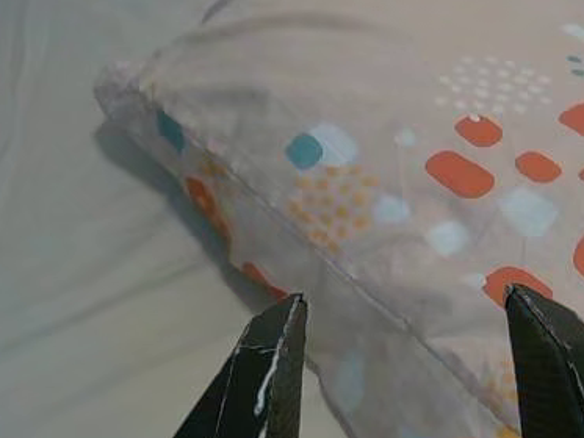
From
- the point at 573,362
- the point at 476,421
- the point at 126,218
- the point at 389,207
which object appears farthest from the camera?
the point at 126,218

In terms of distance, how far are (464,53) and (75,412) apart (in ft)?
1.111

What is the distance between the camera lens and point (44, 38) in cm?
73.4

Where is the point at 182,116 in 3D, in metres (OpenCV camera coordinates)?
(-0.074, -0.069, 0.441)

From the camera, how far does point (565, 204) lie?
30.1cm

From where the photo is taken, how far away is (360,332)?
0.338 meters

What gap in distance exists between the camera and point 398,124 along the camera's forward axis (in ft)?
1.164

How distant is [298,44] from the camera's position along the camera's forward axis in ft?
1.371

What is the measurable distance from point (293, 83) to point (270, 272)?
0.119 m

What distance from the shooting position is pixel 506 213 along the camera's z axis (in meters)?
0.307

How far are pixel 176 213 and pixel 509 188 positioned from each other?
0.967 feet

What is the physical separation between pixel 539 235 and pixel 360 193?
9.7cm

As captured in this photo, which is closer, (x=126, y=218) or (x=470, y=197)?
(x=470, y=197)

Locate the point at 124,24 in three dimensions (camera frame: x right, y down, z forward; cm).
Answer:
(-18.6, -21.8, 72.9)

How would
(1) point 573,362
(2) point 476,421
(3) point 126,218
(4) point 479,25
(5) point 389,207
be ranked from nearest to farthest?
(1) point 573,362
(2) point 476,421
(5) point 389,207
(4) point 479,25
(3) point 126,218

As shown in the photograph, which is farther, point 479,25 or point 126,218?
point 126,218

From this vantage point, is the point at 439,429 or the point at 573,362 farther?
the point at 439,429

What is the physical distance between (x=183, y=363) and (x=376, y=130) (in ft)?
0.682

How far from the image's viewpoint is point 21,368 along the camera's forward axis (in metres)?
0.462

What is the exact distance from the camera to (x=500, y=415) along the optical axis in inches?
10.68

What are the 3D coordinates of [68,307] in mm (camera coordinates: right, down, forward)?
(-164, 65, 489)

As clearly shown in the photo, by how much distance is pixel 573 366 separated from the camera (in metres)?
0.081

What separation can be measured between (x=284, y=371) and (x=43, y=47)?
2.357 ft
